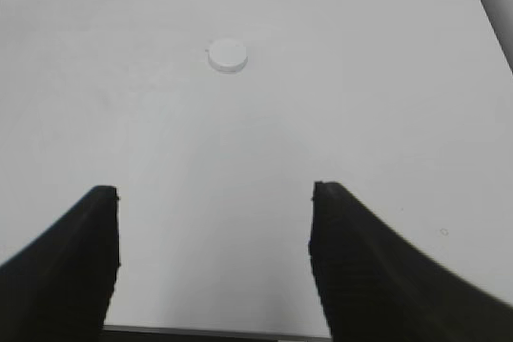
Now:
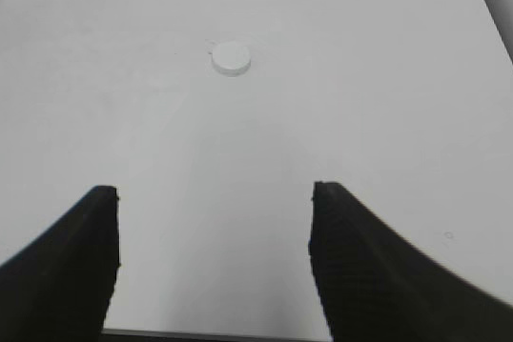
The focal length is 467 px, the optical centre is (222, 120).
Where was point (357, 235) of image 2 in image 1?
on the gripper
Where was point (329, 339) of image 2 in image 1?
[328, 337]
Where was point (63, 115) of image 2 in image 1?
[60, 113]
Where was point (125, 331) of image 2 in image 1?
[123, 327]
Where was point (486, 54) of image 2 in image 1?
[481, 53]
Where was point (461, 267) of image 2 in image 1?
[457, 264]
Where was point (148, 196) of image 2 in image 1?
[145, 194]
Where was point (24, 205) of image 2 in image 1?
[21, 202]
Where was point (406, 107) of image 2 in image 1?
[402, 105]
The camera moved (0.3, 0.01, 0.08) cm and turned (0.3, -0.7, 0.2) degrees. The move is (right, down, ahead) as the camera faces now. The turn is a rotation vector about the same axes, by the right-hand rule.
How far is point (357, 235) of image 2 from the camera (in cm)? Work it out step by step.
Same point in image 1: it moves with the camera, so can't triangulate
Depth by eye ≈ 9.1 cm
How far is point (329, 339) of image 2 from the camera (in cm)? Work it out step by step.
Same point in image 1: (328, 337)
Lens distortion: small
With the camera's turn undone = (328, 337) rotated by (-0.3, 0.7, -0.2) degrees = (335, 340)
Parallax in x = 335 − 329 = 6 px, too small to triangulate
Depth by eye ≈ 32.4 cm
